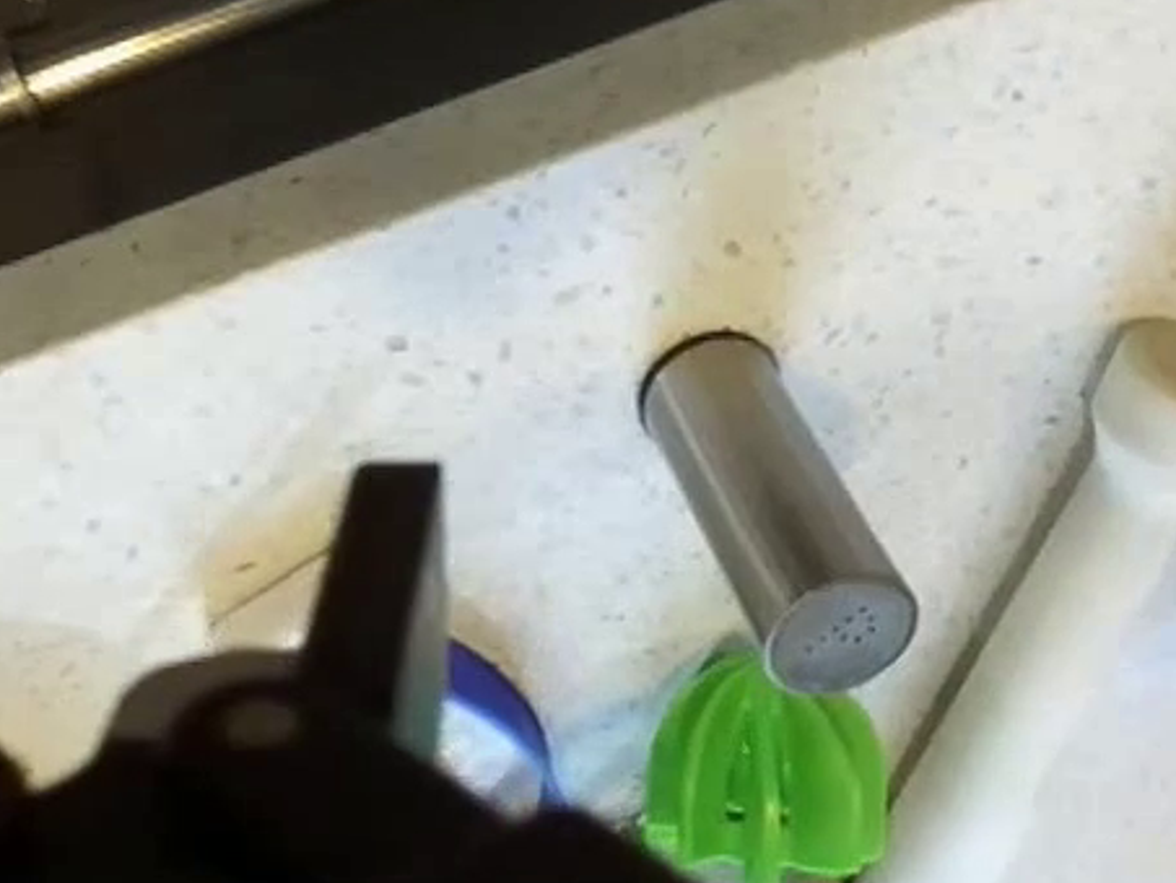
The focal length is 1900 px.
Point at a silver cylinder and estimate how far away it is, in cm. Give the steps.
Location: (826, 603)
Edge pixels: (710, 544), (839, 478)
Span in pixels = √((839 - 710)² + (544 - 478)²) = 145 px
Actual span ≈ 2.9 cm
Depth = focal length · actual span / span in pixels = 1900 · 2.9 / 145 = 38.0 cm
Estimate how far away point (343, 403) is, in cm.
40.2
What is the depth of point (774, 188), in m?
0.402
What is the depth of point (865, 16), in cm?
39.5
